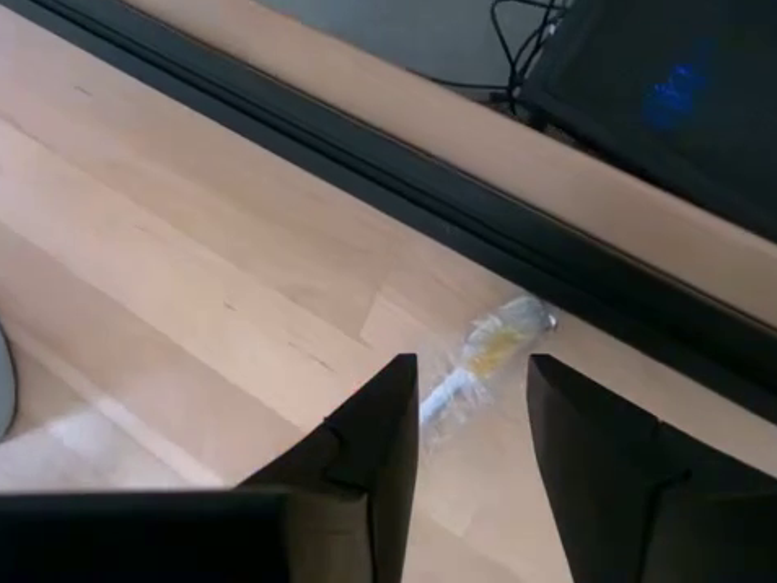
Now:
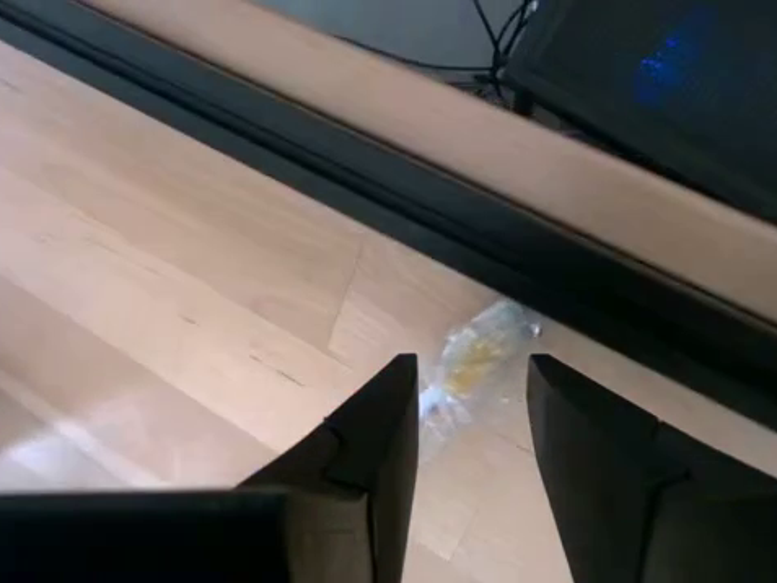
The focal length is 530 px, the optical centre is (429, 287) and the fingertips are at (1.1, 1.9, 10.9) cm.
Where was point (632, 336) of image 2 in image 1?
[641, 331]
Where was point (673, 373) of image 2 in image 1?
[678, 366]
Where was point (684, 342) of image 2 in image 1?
[688, 337]
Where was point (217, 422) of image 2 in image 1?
[250, 403]
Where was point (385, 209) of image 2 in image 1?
[420, 209]
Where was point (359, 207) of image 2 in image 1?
[397, 207]
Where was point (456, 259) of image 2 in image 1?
[482, 256]
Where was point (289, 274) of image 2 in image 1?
[328, 267]
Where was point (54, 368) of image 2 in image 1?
[99, 349]
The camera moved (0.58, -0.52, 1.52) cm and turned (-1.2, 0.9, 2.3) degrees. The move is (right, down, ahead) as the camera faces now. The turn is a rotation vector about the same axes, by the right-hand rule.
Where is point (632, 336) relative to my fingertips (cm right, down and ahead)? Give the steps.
Same point in image 1: (641, 331)
Lens distortion: small
Corrected for the turn = (641, 331) rotated by (1.2, -0.9, -2.3) degrees = (632, 311)
Parallax in y = 311 - 336 = -25 px
Pixels from centre = 311 - 287 = 24 px
Depth = (focal length * move down - pixels from centre * move ahead) / parallax = (530 * (-0.52) - 24 * 1.52) / (-25) = (-275.6 - 36.48) / (-25) = -312.08 / (-25) = 12.5 cm
Right of the camera = (x - centre x) * depth / focal length = (632 - 429) * 12.5 / 530 = 4.8 cm
Down from the camera = (y - centre y) * depth / focal length = (336 - 287) * 12.5 / 530 = 1.2 cm
Offset = (right, down, depth) - fingertips = (4.8, 1.2, 12.5) - (1.1, 1.9, 10.9) = (3.7, -0.7, 1.6) cm
Between the fingers? no
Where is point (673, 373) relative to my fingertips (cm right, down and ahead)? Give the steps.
Same point in image 1: (678, 366)
Lens distortion: small
Corrected for the turn = (678, 366) rotated by (1.2, -0.9, -2.3) degrees = (670, 344)
Parallax in y = 344 - 373 = -29 px
Pixels from centre = 344 - 287 = 57 px
Depth = (focal length * move down - pixels from centre * move ahead) / parallax = (530 * (-0.52) - 57 * 1.52) / (-29) = (-275.6 - 86.64) / (-29) = -362.24 / (-29) = 12.5 cm
Right of the camera = (x - centre x) * depth / focal length = (673 - 429) * 12.5 / 530 = 5.8 cm
Down from the camera = (y - centre y) * depth / focal length = (373 - 287) * 12.5 / 530 = 2.0 cm
Offset = (right, down, depth) - fingertips = (5.8, 2.0, 12.5) - (1.1, 1.9, 10.9) = (4.7, 0.1, 1.6) cm
Between the fingers? maybe
